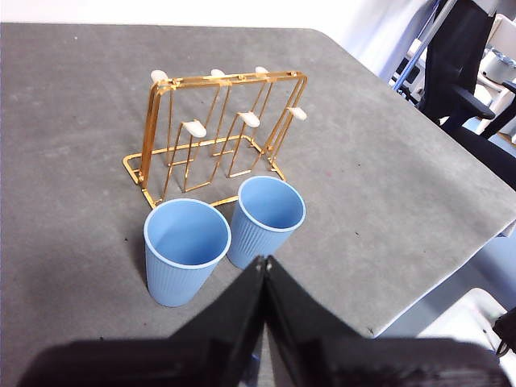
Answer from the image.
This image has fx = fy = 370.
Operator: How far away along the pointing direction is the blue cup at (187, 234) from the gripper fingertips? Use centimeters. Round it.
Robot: The blue cup at (187, 234): 25 centimeters.
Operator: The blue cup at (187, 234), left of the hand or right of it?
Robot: For the blue cup at (187, 234), it's left.
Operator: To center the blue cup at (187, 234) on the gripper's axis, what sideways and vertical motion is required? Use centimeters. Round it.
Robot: It's 9 centimeters left and 11 centimeters down in the gripper's frame.
